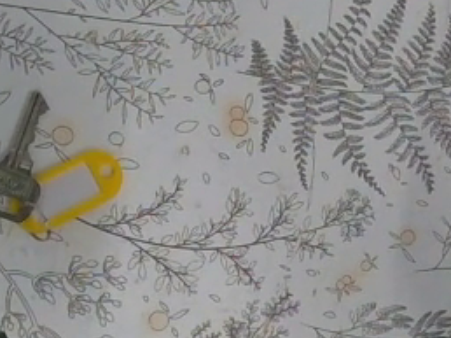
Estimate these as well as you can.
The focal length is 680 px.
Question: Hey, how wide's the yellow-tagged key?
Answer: 0.8 inches

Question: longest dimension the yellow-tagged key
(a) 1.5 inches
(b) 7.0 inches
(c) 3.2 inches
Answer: a

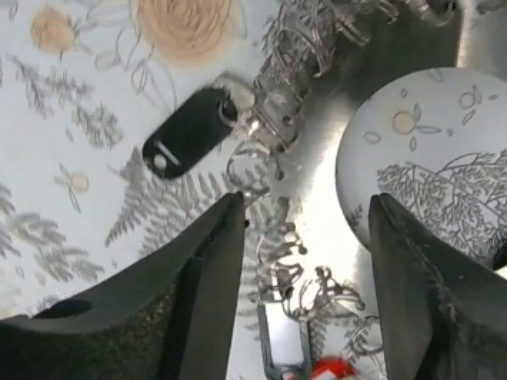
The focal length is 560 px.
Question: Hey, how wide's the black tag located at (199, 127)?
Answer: 0.9 inches

